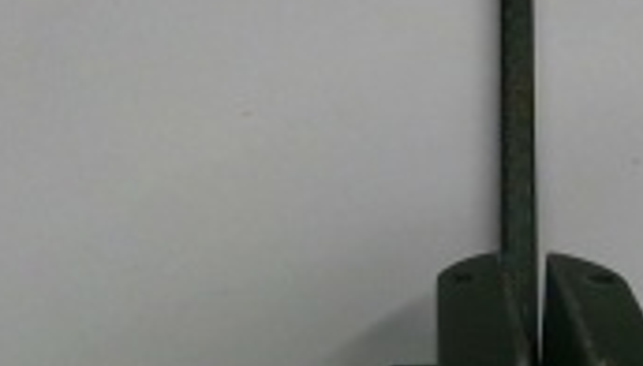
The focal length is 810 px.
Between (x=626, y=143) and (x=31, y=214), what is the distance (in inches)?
3.61

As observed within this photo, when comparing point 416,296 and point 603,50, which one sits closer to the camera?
point 416,296

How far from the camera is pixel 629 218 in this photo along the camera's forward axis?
12.0cm

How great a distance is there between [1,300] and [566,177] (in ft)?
0.276

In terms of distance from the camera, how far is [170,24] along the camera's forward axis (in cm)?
14.4

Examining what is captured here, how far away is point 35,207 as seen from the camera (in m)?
0.126

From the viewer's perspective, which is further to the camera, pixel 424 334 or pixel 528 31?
pixel 528 31

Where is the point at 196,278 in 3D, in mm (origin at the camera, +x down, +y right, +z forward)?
(14, -17, 118)

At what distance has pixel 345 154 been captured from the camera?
128 millimetres

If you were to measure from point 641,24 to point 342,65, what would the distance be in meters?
0.054

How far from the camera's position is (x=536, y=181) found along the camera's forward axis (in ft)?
0.408

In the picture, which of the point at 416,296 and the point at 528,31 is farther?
the point at 528,31

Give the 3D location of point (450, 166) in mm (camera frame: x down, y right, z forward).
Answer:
(-3, 20, 127)

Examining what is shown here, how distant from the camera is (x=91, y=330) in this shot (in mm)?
115

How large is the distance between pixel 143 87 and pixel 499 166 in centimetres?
5.8

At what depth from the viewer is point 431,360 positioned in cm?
10.9

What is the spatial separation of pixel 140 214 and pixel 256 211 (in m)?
0.017

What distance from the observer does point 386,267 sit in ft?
0.387

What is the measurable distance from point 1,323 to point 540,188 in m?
0.080

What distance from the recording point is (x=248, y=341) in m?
0.113

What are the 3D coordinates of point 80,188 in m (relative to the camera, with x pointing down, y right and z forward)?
(0.001, -0.035, 0.127)
